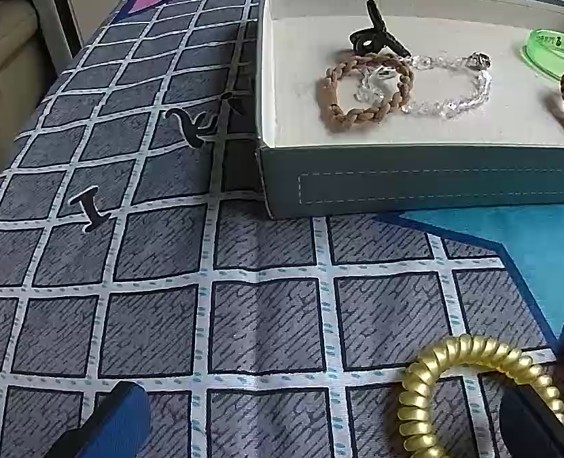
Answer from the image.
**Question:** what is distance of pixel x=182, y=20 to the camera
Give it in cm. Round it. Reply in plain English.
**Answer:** Along the camera's viewing axis, pixel x=182, y=20 is 32 centimetres out.

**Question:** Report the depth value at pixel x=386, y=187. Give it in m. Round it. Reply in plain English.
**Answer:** The z-distance from the camera to pixel x=386, y=187 is 0.15 metres.

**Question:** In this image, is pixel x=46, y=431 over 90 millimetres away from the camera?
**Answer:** Yes.

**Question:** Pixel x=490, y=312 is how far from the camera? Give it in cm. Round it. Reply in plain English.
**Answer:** Relative to the camera, pixel x=490, y=312 sits at a depth of 13 centimetres.

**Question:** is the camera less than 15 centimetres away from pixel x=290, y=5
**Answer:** No.

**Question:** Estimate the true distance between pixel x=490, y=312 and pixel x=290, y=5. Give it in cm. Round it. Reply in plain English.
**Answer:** The real-world distance between pixel x=490, y=312 and pixel x=290, y=5 is approximately 26 centimetres.

